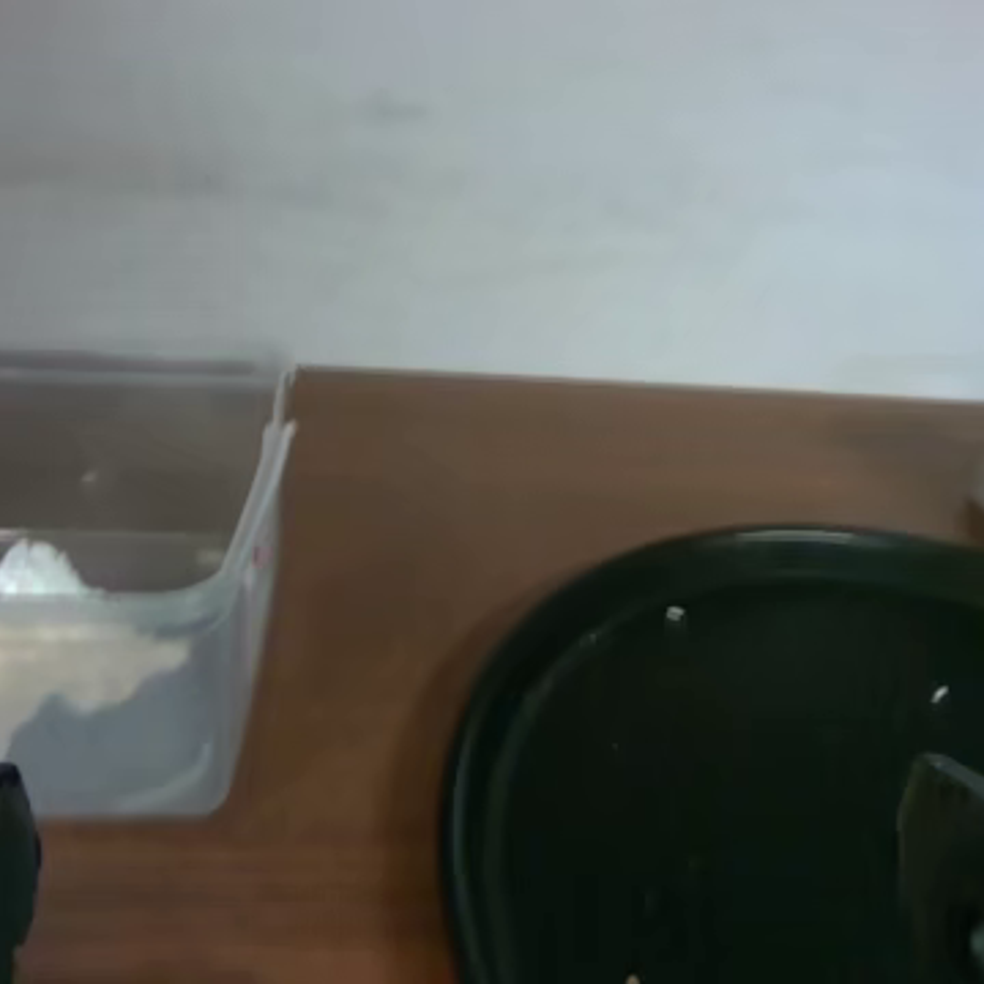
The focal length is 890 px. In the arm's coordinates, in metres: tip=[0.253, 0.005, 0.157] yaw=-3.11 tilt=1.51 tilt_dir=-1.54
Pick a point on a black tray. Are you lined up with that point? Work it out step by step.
Black tray: pixel (717, 698)
Where the gripper would land if it went straight down: below the image
Gap right in the image: about 0.106 m
Gap up in the image: about 0.198 m
Image right, in the arm's axes = (cos(yaw), sin(yaw)) = (cos(-3.11), sin(-3.11)) = (-1.000, -0.032)
Image up, in the arm's axes = (-sin(yaw), cos(yaw)) = (0.032, -1.000)
Move = gap right * image right + gap up * image up = 0.106 * (-1.000, -0.032) + 0.198 * (0.032, -1.000) = (-0.100, -0.201) m
New position = tip + move = (0.253, 0.005) + (-0.100, -0.201) = (0.153, -0.196) m
Distance to move = sqrt((-0.100)^2 + (-0.201)^2) = 0.225 m
Lined up (within 0.02 m)? 0.225 >= 0.02, so no
